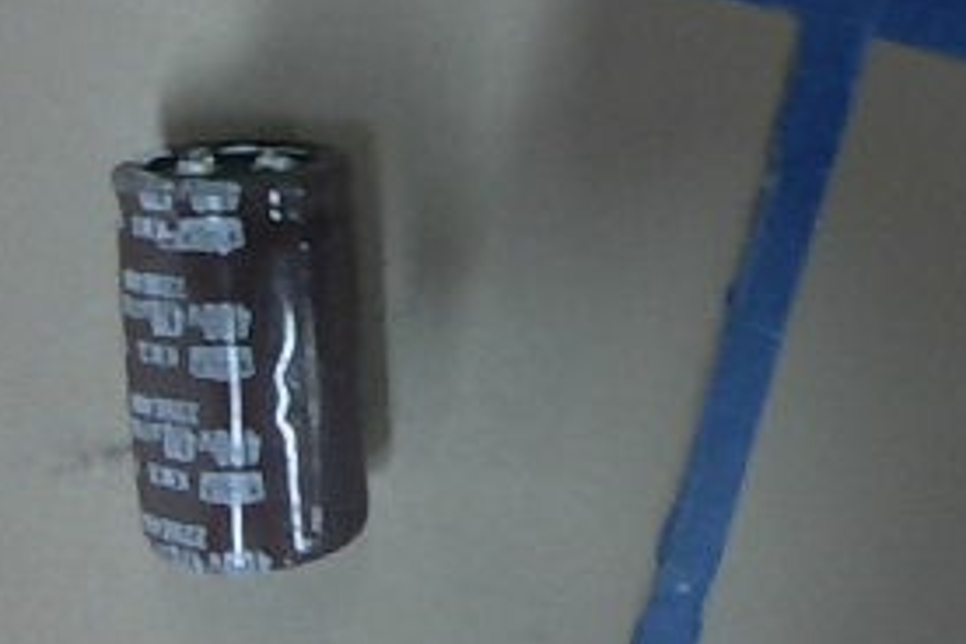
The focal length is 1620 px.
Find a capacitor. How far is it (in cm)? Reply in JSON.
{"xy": [236, 232], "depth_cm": 20.2}
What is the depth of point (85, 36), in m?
0.224
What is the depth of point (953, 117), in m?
0.222
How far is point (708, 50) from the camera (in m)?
0.221
